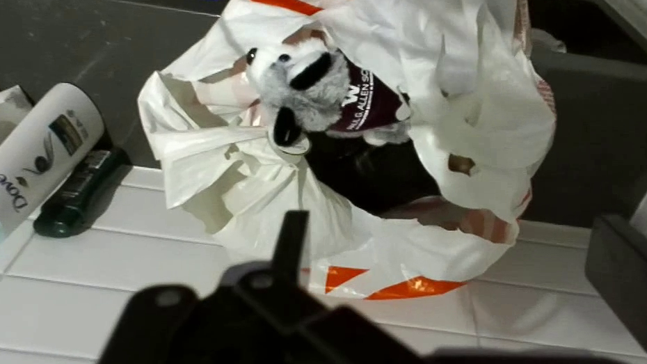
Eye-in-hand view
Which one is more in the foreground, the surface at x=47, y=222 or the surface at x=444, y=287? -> The surface at x=444, y=287.
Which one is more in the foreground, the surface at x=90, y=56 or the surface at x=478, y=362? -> The surface at x=478, y=362.
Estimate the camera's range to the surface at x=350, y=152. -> 0.561 m.
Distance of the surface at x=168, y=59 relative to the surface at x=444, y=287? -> 0.366 m.
